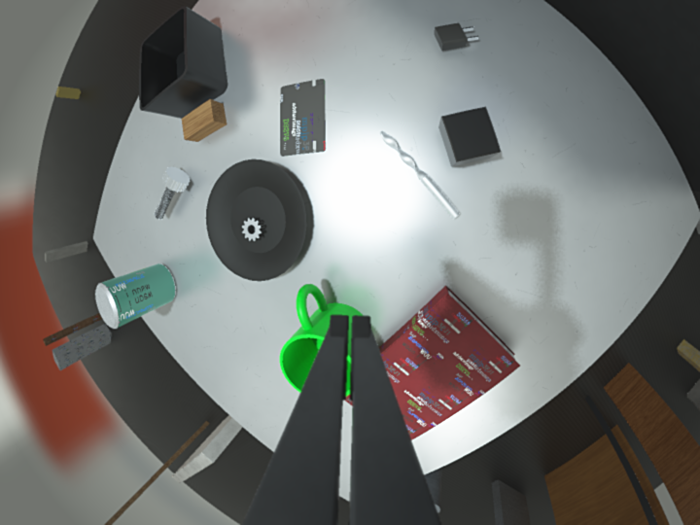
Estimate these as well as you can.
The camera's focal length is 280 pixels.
What distance is the gear at <250, 228> from the robot's fingertips? [centimeters] Roughly is fine. Answer in a sentence.
It's 25cm.
From the wrist camera view, is the drill bit at <422, 177> on the gripper's left side? Yes or no?
no
How far must I translate sideways so my jaws align with the block at <469, 136>? [centimeters] Roughly is fine. Tell me briefly.
9cm right or so.
Which way is the plug at <452, 36> from the fingertips, left or right, and how far? [centimeters] Roughly is fine. Tell me briefly.
Just about 9cm right.
What is the forward (approach-axis) distance from the jaw tips to the card at <302, 118>? [centimeters] Roughly is fine. Tell me briefly.
Roughly 25cm.
